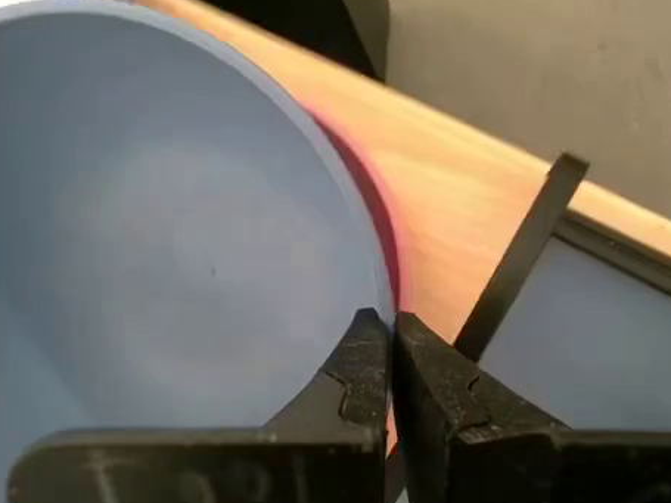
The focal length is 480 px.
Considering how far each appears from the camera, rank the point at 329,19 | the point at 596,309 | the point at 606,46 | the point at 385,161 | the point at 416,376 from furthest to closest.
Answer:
the point at 606,46
the point at 329,19
the point at 596,309
the point at 385,161
the point at 416,376

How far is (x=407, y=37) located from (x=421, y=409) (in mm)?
1295

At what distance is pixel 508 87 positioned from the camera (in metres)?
1.142

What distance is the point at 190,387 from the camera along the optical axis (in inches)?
6.16

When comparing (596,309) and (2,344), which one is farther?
(596,309)

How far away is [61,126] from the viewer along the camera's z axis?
0.428ft

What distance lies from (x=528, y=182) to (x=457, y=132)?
0.037 metres

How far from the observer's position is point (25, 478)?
3.5 cm

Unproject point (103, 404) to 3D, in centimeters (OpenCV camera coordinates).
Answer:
(-7.6, 5.0, 15.6)

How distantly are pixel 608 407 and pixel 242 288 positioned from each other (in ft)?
0.965

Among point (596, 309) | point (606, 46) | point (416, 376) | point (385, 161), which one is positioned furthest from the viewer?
point (606, 46)

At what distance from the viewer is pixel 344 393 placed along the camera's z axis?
6.8 centimetres

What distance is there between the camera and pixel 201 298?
0.154m

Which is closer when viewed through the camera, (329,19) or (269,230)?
(269,230)

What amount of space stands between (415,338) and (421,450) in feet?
0.065

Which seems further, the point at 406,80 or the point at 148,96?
the point at 406,80

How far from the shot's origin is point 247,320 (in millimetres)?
151

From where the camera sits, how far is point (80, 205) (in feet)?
0.477

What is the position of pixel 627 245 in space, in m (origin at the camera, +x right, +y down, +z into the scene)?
(0.198, -0.004, 0.320)

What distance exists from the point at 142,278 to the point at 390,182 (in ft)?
0.369

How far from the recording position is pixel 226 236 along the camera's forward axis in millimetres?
146

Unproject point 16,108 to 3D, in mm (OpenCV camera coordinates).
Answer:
(-83, -37, 124)

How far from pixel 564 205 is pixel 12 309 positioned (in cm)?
19.7
